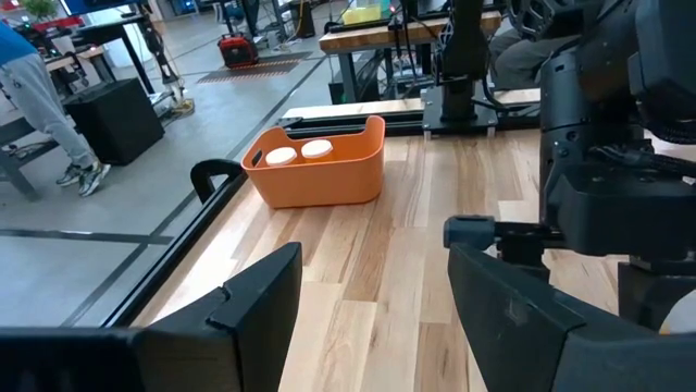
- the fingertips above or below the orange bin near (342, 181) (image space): below
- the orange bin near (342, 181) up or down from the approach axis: down
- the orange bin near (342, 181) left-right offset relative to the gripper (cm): left by 2.3
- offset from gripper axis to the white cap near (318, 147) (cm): left by 6.0, down by 5.3
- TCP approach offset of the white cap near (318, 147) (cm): 42.9
